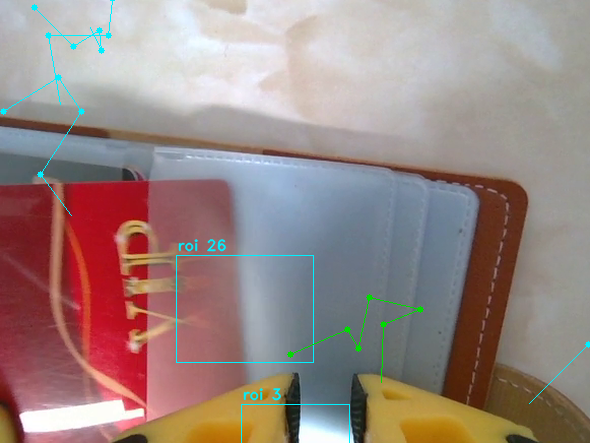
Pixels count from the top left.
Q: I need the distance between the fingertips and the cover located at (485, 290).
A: Approx. 4.3 centimeters
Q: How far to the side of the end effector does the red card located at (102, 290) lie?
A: 4.9 centimeters to the left
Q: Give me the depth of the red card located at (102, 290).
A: Approx. 8.6 centimeters
